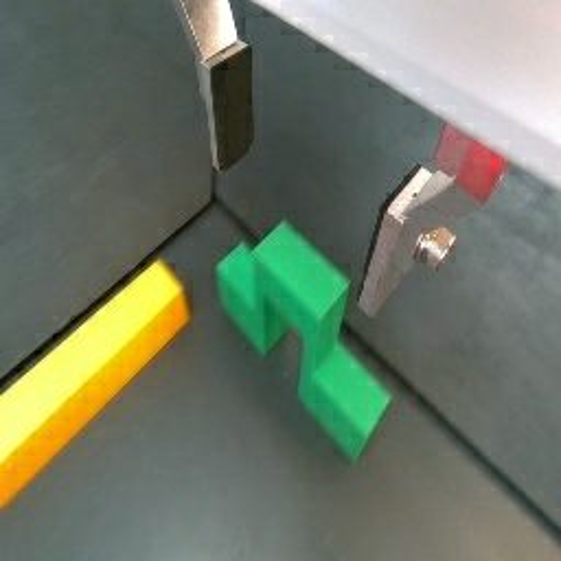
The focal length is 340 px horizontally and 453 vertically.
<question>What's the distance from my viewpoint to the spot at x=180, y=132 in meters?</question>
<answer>About 0.370 m.</answer>
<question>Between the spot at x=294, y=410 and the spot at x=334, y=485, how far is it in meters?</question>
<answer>About 0.053 m.</answer>
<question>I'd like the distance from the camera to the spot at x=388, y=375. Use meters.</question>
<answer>About 0.303 m.</answer>
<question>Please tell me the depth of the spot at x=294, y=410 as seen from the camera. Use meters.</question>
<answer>About 0.287 m.</answer>
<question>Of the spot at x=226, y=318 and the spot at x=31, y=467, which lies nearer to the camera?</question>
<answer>The spot at x=31, y=467.</answer>
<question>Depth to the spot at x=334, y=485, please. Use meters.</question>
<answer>About 0.260 m.</answer>
